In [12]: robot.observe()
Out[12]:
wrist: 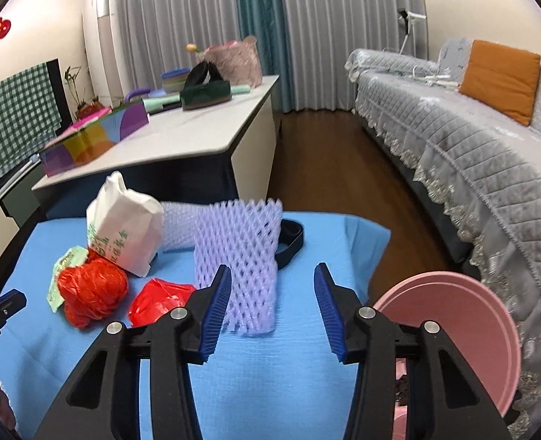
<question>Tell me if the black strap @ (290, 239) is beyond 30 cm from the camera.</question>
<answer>no</answer>
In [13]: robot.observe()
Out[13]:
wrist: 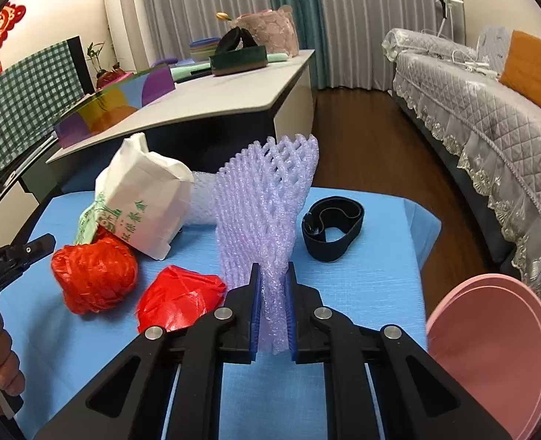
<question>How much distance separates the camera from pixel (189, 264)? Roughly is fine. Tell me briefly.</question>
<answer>Around 20 cm.</answer>
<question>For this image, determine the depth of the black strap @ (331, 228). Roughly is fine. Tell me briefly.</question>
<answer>Depth: 21 cm.</answer>
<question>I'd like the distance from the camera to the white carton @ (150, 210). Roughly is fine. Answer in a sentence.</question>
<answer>Its depth is about 18 cm.</answer>
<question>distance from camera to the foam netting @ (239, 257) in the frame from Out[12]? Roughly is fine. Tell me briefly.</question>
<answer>About 22 cm.</answer>
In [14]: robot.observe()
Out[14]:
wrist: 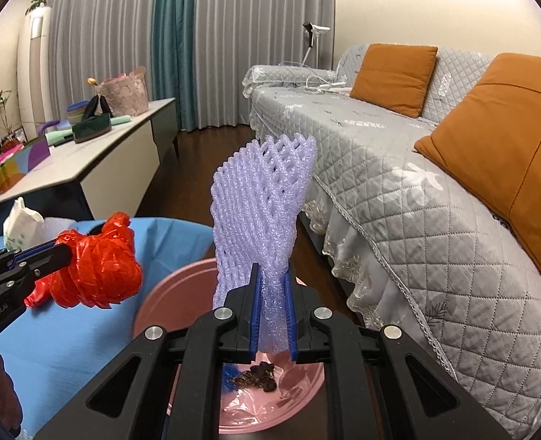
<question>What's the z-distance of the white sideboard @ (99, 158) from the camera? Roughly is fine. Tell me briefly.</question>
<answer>37 cm from the camera.</answer>
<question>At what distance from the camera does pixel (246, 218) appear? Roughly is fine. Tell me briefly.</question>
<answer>Approximately 15 cm.</answer>
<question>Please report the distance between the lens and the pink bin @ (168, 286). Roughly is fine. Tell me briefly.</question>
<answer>Approximately 30 cm.</answer>
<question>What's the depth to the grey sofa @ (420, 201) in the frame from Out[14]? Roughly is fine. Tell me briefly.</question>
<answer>Close to 25 cm.</answer>
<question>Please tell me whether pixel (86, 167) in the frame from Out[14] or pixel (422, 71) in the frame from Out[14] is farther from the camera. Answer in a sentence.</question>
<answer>That's pixel (422, 71) in the frame from Out[14].</answer>
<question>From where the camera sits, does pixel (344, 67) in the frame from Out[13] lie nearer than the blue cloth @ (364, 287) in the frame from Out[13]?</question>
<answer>no</answer>
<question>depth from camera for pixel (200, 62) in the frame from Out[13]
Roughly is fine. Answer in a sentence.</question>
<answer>It's roughly 60 cm from the lens.</answer>
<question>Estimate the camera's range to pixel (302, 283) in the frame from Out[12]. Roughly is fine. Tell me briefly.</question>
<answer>22 cm.</answer>
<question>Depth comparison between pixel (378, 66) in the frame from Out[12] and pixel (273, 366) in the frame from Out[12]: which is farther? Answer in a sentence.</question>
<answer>I'd go with pixel (378, 66) in the frame from Out[12].</answer>
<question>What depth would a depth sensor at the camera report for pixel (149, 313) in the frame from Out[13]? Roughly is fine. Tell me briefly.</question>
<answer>14 cm.</answer>
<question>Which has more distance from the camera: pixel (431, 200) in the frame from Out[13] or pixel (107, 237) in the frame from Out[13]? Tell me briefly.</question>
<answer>pixel (431, 200) in the frame from Out[13]</answer>
